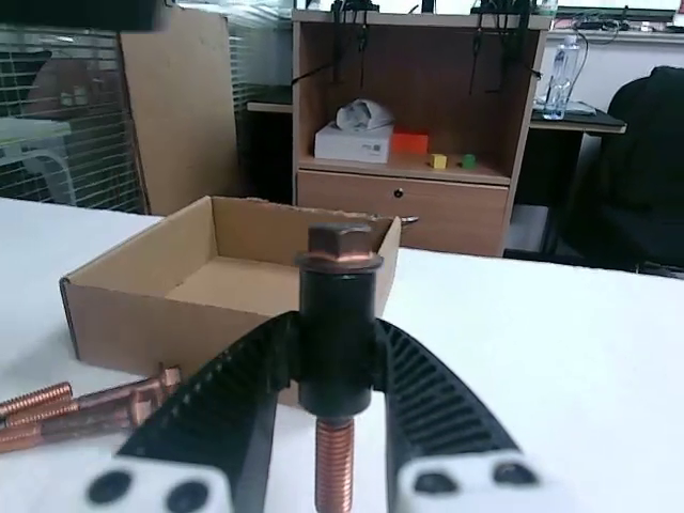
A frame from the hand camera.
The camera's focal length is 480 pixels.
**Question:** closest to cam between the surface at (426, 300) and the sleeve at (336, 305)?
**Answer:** sleeve at (336, 305)

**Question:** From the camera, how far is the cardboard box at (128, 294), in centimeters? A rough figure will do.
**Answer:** 24

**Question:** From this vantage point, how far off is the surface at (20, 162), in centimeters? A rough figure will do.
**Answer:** 99

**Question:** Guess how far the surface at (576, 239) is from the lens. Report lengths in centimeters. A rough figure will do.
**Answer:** 198

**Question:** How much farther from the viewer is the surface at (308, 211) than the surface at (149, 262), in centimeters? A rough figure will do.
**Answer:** 6

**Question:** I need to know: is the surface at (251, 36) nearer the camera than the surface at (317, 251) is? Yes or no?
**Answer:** No.

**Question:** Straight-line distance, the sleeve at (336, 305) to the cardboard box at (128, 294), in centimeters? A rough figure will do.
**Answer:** 16

